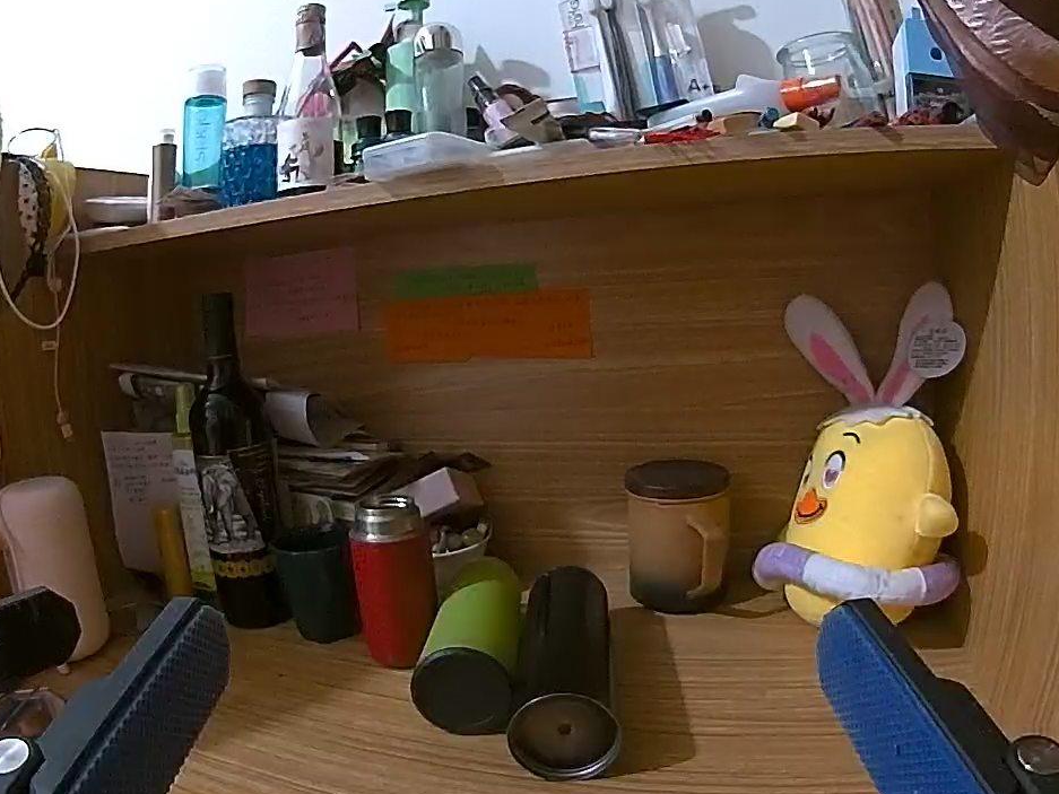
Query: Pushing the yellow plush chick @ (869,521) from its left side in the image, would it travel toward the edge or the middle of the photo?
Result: the edge
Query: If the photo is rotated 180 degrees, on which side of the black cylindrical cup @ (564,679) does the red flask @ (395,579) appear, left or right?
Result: right
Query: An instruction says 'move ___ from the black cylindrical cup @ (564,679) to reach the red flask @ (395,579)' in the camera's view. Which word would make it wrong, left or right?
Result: right
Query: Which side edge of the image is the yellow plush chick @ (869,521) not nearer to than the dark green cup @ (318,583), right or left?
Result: left
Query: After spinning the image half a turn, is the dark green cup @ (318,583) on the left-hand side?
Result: no
